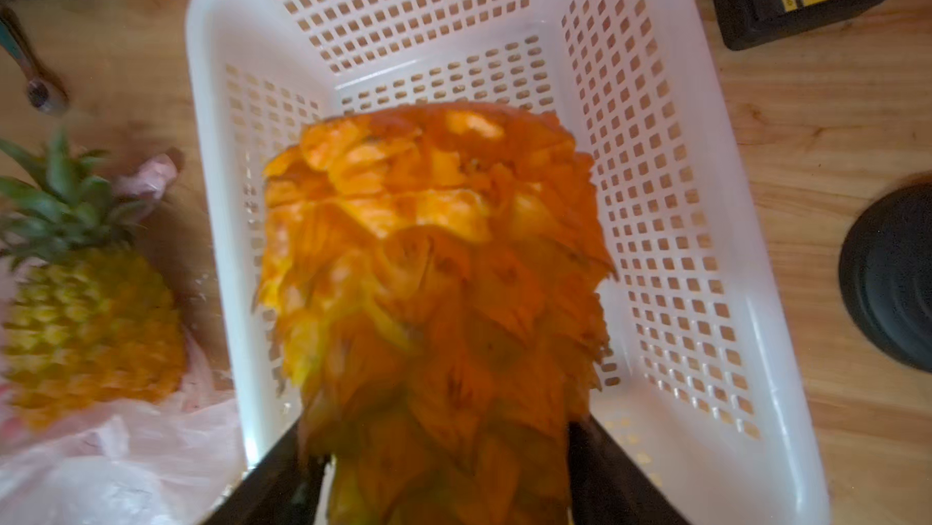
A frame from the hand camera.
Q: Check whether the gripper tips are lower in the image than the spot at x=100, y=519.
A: no
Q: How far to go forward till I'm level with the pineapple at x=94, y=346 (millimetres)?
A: 120 millimetres
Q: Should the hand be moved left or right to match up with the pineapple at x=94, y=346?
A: left
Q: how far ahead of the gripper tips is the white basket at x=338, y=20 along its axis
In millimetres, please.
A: 214 millimetres
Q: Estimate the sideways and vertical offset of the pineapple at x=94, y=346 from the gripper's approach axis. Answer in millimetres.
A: left by 252 millimetres / down by 92 millimetres
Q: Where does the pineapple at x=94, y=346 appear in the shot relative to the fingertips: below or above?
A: above
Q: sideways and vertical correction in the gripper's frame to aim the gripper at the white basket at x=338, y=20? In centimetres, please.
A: left by 7.8 centimetres / up by 10.1 centimetres
